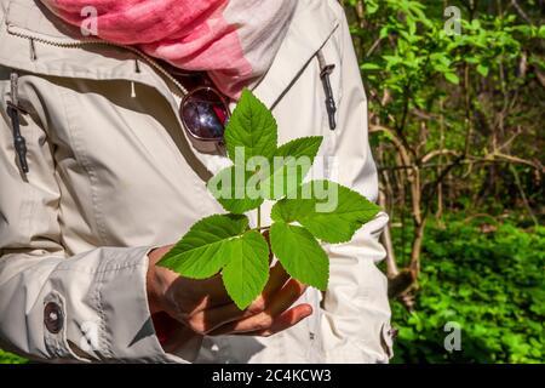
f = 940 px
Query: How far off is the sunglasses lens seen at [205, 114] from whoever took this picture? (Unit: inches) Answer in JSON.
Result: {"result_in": 38.6}
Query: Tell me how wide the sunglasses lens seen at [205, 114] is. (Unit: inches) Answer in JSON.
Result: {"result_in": 2.1}
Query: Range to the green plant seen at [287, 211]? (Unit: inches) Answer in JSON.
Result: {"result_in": 29.6}
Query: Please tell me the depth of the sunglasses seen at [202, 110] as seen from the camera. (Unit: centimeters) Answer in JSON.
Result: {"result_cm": 98.1}
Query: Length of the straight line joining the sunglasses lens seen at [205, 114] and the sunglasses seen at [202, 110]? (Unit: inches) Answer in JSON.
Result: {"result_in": 0.2}
